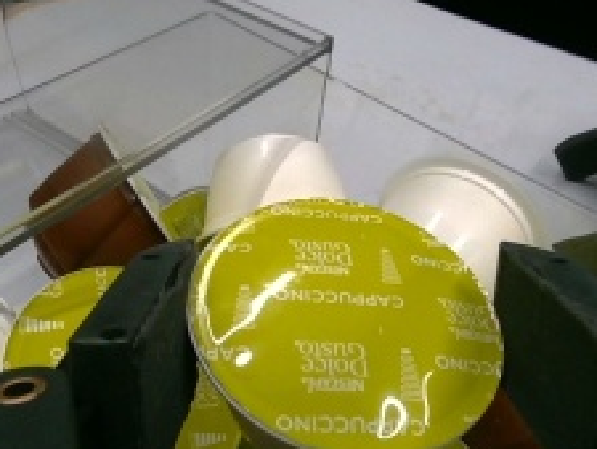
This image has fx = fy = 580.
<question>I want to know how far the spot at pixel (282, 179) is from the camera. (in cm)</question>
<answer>Somewhere near 16.8cm.</answer>
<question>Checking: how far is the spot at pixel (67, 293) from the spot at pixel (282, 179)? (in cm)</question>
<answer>~7.1cm</answer>
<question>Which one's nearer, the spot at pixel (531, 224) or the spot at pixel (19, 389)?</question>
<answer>The spot at pixel (19, 389) is the nearer one.</answer>
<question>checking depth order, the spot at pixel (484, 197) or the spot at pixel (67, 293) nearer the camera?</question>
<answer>The spot at pixel (67, 293) is closest.</answer>
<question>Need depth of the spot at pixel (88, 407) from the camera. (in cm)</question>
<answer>Approximately 6.9cm.</answer>
